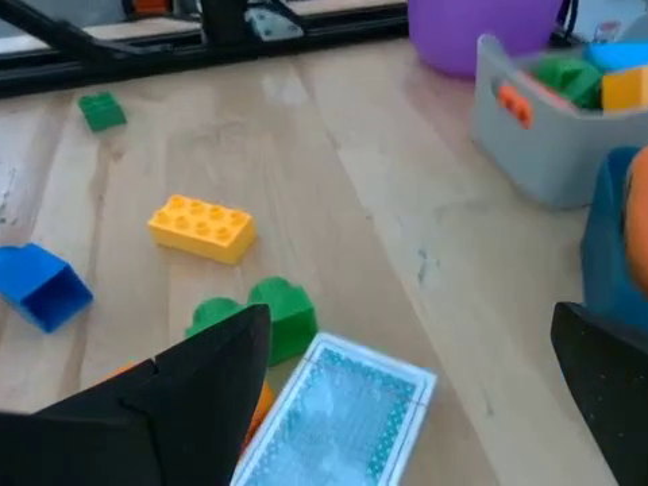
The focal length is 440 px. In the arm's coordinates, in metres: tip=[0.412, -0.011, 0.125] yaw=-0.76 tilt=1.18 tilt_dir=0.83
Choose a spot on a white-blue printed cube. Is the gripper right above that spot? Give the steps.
White-blue printed cube: at (340, 411)
Going straight down, the gripper lands: below the image
Offset right in the image ≈ -0.029 m
Offset up in the image ≈ 0.029 m
Image right, in the arm's axes = (cos(yaw), sin(yaw)) = (cos(-0.76), sin(-0.76)) = (0.725, -0.689)
Image up, in the arm's axes = (-sin(yaw), cos(yaw)) = (0.689, 0.725)
Move = offset right × image right + offset up × image up = -0.029 × (0.725, -0.689) + 0.029 × (0.689, 0.725) = (-0.001, 0.041) m
Goal = tip + move = (0.412, -0.011) + (-0.001, 0.041) = (0.411, 0.030) m
Distance to move = √((-0.001)² + 0.041²) = 0.041 m
Lined up (within 0.02 m)? 0.041 ≥ 0.02, so no
